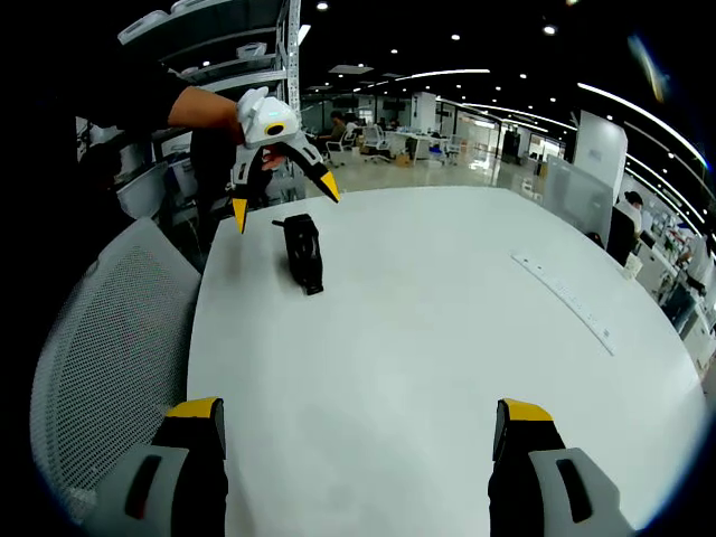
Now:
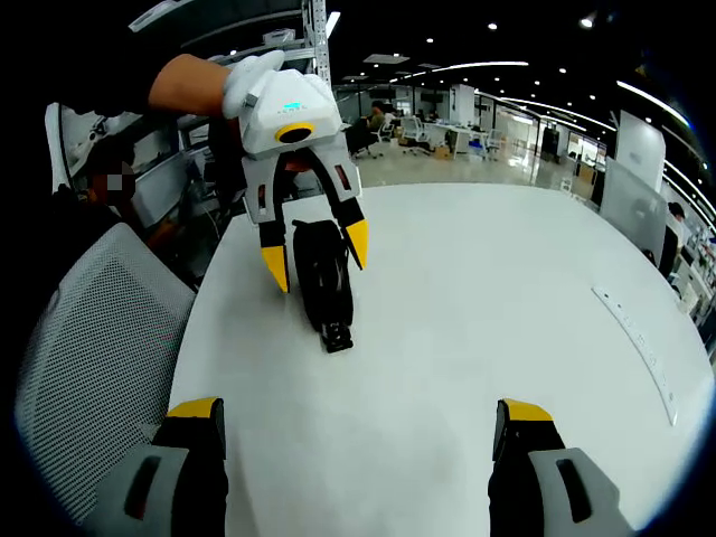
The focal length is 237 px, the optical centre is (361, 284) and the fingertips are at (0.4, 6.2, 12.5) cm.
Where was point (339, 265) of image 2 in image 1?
[314, 241]
